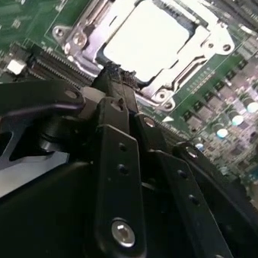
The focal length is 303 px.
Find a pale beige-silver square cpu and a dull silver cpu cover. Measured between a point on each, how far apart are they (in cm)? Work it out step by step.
Pale beige-silver square cpu: at (151, 35), depth: about 18.6 cm
Dull silver cpu cover: at (209, 35), depth: about 18.8 cm
Difference in the image plane: about 3.6 cm
Depth difference = 18.8 - 18.6 = 0.2 cm
Distance = sqrt(difference in the image plane^2 + depth difference^2) = sqrt(3.6^2 + 0.2^2) = 3.6 cm
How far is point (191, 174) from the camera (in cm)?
9.6
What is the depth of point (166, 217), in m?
0.081
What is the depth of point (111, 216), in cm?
6.5
